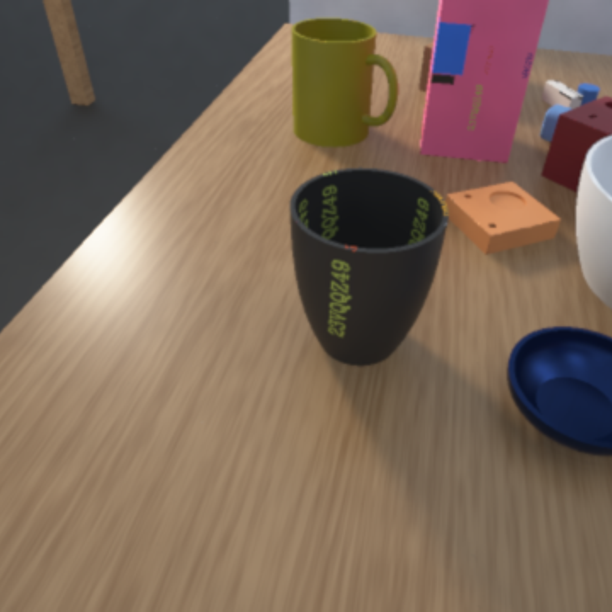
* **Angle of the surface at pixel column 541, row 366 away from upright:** 57 deg
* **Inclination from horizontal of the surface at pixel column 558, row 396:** 0 deg
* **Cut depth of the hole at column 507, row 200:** 0.3 centimeters
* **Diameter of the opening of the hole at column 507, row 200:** 3.3 centimeters
